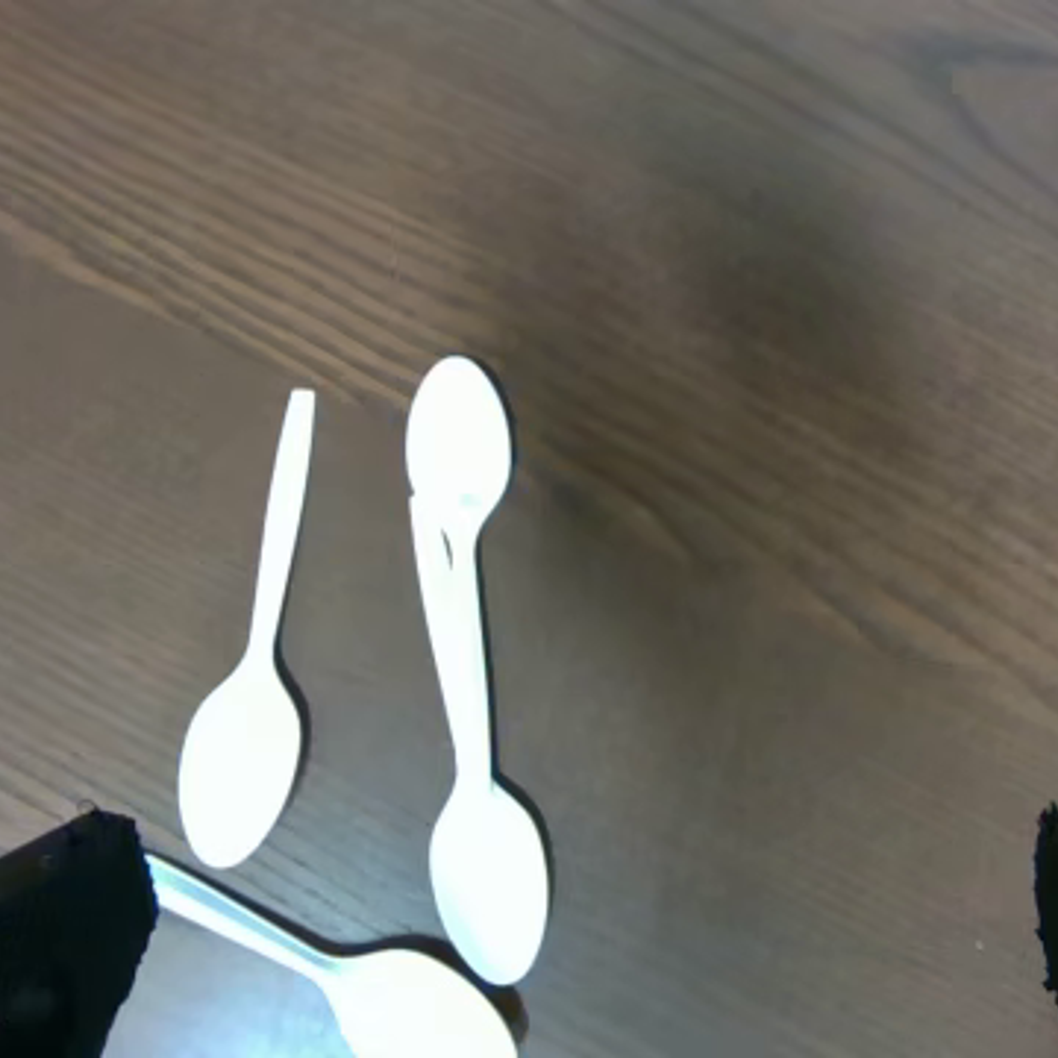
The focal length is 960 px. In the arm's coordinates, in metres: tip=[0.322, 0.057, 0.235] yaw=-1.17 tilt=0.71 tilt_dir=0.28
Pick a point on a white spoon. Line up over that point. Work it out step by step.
White spoon: at (239, 753)
Spot straight below the gripper: (504, 801)
Error right in the picture ≈ -0.091 m
Error up in the picture ≈ 0.014 m
Picture right, in the arm's axes = (cos(yaw), sin(yaw)) = (cos(-1.17), sin(-1.17)) = (0.390, -0.921)
Picture up, in the arm's axes = (-sin(yaw), cos(yaw)) = (0.921, 0.390)
Move = error right × picture right + error up × picture up = -0.091 × (0.390, -0.921) + 0.014 × (0.921, 0.390) = (-0.023, 0.089) m
Target = tip + move = (0.322, 0.057) + (-0.023, 0.089) = (0.299, 0.146) m
Length of the move = √((-0.023)² + 0.089²) = 0.092 m
Lined up before moving (within 0.02 m)? 0.092 ≥ 0.02, so no
